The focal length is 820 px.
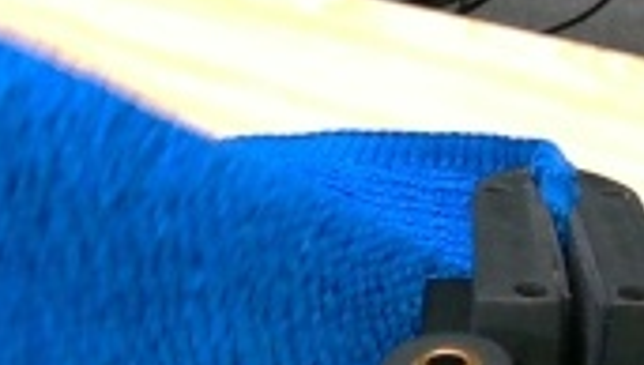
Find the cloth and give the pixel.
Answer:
(28, 269)

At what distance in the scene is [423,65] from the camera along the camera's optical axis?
0.354 metres

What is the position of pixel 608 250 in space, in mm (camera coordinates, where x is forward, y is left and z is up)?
(83, -30, -7)

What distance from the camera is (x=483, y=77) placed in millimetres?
340

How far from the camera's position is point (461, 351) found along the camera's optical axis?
0.071 m

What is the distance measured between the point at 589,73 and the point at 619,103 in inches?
0.91

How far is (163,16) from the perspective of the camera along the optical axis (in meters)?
0.422

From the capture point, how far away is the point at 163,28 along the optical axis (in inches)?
16.30

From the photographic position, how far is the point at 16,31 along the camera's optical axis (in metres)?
0.437

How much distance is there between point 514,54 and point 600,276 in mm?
284

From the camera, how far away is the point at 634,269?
79 millimetres

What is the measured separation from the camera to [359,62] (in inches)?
14.33

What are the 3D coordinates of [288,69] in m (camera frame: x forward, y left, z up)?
(0.370, 0.013, 0.049)
